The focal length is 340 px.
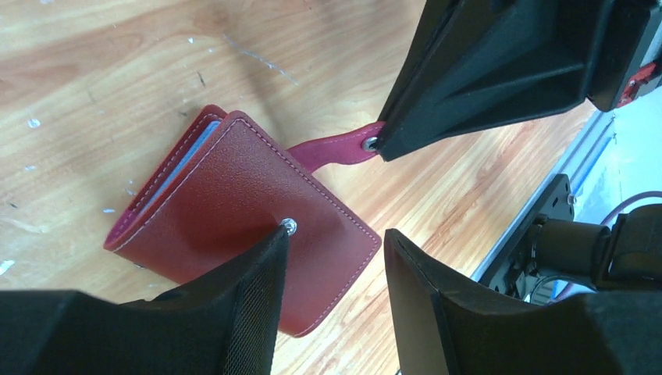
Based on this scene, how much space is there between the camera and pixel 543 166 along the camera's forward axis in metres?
0.381

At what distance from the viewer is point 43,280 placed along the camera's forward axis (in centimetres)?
12.8

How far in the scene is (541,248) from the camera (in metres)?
0.341

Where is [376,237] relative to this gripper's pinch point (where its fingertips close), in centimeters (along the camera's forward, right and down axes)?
(3.0, 2.2, 0.6)

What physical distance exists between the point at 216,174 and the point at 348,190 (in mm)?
100

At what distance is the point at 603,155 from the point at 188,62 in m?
0.584

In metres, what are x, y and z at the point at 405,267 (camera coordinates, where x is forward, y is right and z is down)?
(0.101, 0.021, 0.023)

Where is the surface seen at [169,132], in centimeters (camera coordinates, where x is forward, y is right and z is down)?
(15.0, -7.5, -2.6)

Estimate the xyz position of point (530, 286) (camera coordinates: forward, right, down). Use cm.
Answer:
(35.9, 20.8, 10.2)

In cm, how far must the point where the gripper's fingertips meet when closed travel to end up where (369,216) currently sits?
8.0

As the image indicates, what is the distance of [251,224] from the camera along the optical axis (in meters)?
0.143

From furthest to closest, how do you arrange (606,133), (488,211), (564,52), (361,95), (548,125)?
(606,133)
(548,125)
(488,211)
(361,95)
(564,52)

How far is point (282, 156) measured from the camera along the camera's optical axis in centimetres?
14.1

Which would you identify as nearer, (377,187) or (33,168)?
(33,168)

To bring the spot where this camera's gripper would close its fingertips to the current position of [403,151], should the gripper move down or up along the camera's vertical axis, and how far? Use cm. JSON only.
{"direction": "up", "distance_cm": 3.6}

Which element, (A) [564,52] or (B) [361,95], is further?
(B) [361,95]

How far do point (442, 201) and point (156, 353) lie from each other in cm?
25.0

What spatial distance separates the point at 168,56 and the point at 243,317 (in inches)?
4.82

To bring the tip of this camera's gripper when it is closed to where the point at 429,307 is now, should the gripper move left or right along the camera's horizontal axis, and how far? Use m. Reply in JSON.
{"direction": "right", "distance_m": 0.021}

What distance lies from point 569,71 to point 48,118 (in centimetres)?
18.7

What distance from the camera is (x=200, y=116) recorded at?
15.1 cm

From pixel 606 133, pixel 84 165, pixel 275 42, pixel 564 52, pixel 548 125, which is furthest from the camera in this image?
pixel 606 133

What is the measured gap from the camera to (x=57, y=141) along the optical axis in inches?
4.99

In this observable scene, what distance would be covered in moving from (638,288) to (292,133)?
0.297m

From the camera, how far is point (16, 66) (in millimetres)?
119

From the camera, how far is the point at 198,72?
15.5 cm

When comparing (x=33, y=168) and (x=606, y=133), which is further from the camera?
(x=606, y=133)
